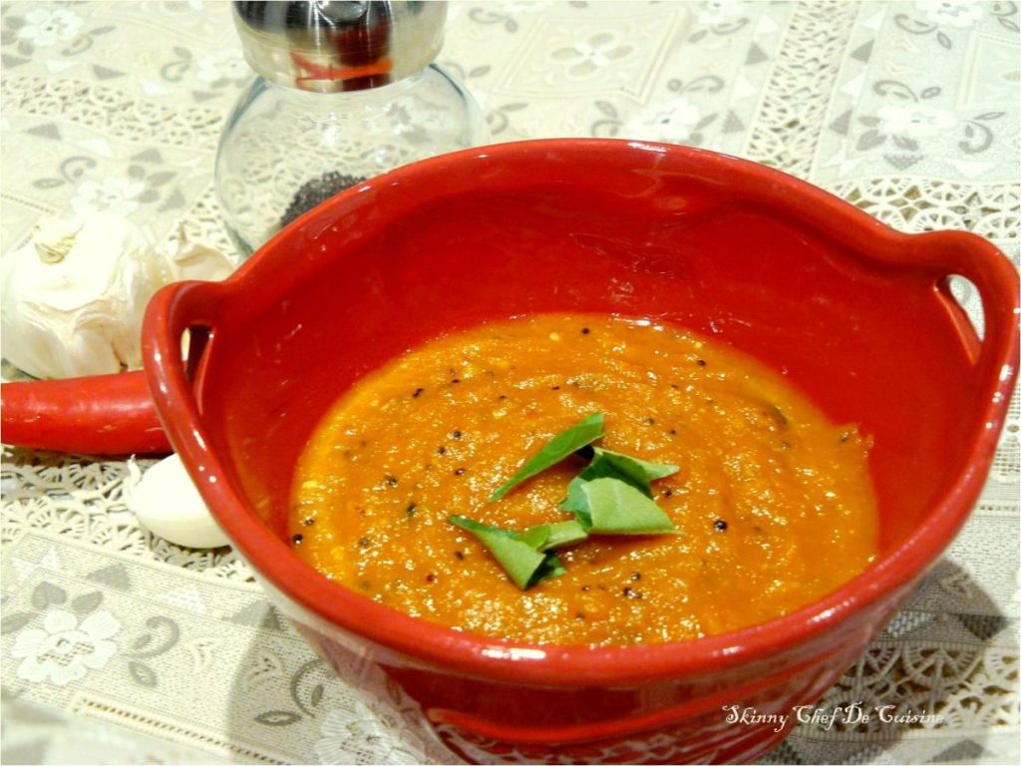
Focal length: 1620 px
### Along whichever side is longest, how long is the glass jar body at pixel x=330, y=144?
2.6 inches

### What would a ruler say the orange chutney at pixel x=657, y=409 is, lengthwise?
4.1 inches

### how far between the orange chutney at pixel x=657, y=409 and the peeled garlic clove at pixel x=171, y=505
3.8 inches

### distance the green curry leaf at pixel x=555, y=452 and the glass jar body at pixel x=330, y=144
5.8 inches

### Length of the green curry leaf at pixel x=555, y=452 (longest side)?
1.0 inches

